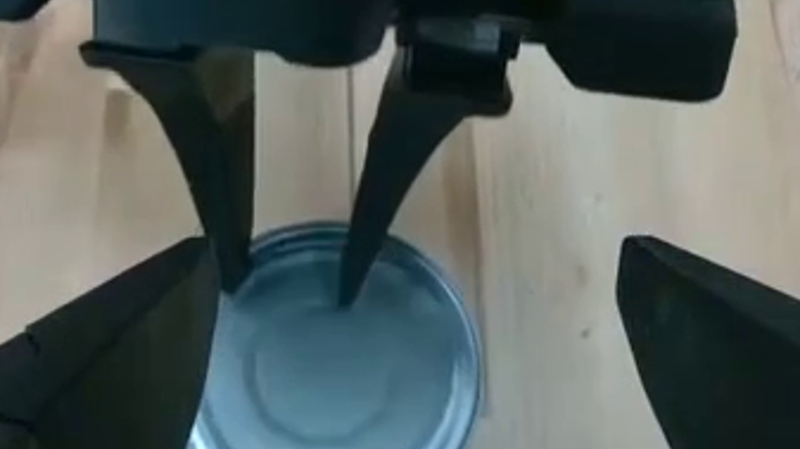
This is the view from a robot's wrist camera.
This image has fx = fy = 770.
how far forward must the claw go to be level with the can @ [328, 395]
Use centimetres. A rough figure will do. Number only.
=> 8
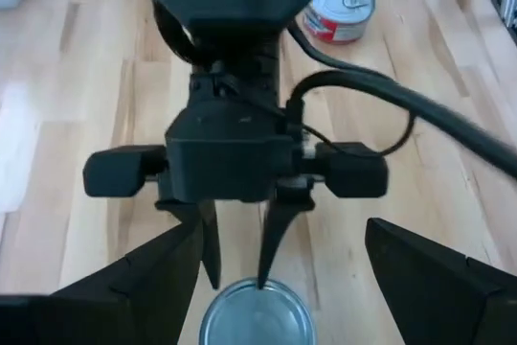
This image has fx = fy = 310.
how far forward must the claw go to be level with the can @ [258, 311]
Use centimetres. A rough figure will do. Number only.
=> 8
